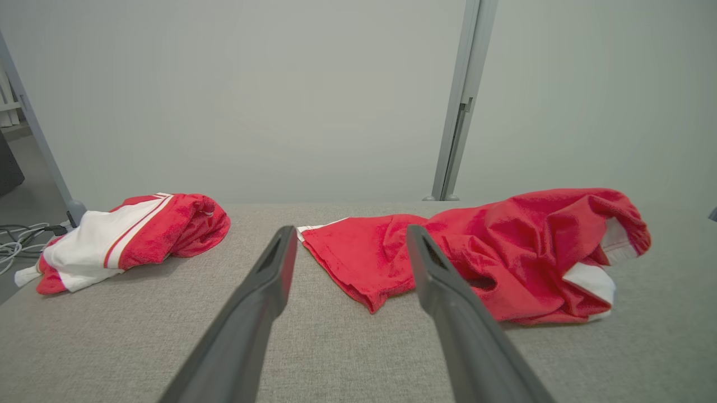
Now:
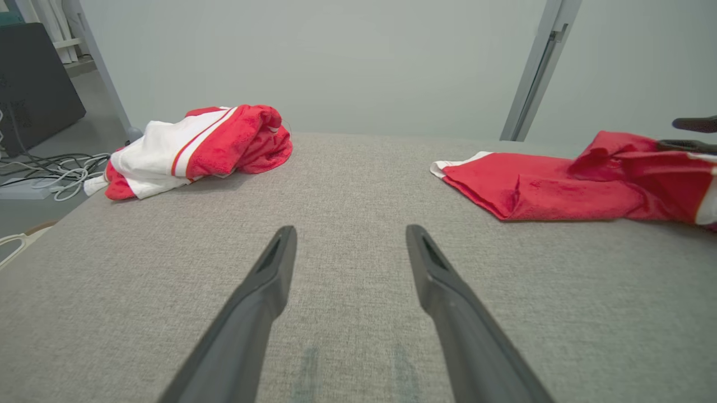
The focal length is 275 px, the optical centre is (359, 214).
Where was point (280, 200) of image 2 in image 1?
[211, 284]
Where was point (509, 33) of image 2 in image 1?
[426, 107]
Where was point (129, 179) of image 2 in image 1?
[61, 273]
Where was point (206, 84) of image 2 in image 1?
[152, 156]
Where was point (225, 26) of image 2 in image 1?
[171, 105]
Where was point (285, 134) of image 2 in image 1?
[222, 214]
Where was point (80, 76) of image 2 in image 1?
[20, 139]
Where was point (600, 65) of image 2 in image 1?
[505, 128]
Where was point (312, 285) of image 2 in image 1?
hidden
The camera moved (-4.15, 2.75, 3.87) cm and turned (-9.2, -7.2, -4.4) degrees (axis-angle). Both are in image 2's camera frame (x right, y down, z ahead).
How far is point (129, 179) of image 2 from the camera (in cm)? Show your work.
Same point in image 1: (61, 273)
Lens distortion: too large to triangulate
Estimated depth ≈ 26.0 cm
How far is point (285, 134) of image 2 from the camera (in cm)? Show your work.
Same point in image 1: (222, 214)
Lens distortion: small
With the camera's turn undone = (222, 214) rotated by (9.2, 7.2, 4.4) degrees = (263, 162)
Shift in y = 162 − 134 = 28 px
Pixels from centre = 162 − 214 = -52 px
Depth = (focal length × move down − pixels from centre × move ahead) / shift = (275 × 2.75 − (-52) × 3.87) / 28 = (756.25 − (-201.24)) / 28 = 957.49 / 28 = 34.2 cm
